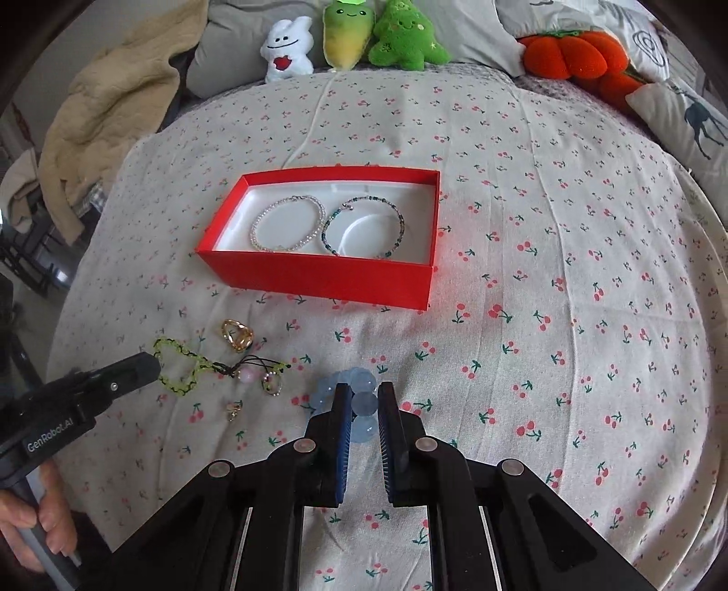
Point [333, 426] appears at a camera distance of 8.8 cm.
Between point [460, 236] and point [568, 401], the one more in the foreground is point [568, 401].
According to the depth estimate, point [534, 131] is 25.9 cm from the camera.
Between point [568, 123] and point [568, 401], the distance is 39.9 cm.
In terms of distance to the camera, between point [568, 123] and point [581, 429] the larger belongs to point [568, 123].
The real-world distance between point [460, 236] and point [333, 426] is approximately 19.5 cm.
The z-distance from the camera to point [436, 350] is 18.1 cm.
